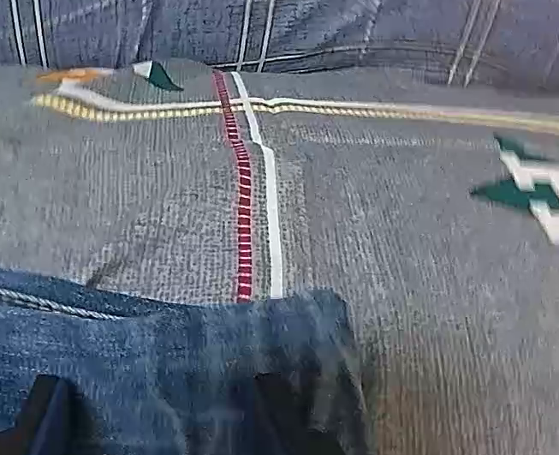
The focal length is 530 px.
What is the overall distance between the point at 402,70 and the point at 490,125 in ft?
0.248

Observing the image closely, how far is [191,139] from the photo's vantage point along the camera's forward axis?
0.839 ft

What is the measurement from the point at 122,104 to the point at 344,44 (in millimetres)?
150

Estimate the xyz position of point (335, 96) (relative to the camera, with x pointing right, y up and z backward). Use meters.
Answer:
(0.035, 0.077, -0.308)

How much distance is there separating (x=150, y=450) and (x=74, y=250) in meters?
0.106

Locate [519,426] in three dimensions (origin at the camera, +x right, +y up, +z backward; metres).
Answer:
(0.087, -0.065, -0.160)

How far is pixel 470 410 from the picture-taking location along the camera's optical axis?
0.163m

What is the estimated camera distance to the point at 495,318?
0.195 metres

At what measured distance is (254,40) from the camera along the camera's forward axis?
32.1 centimetres

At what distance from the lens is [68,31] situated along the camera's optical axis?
0.965 feet

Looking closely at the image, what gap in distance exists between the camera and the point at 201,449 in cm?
11.6

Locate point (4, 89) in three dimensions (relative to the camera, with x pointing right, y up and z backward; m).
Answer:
(-0.166, 0.088, -0.285)

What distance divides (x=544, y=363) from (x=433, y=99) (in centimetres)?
19.3

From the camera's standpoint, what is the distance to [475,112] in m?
0.320

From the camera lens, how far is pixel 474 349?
0.598ft

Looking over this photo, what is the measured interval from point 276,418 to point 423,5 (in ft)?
0.979

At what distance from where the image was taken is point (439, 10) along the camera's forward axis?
320mm

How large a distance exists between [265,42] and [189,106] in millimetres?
80
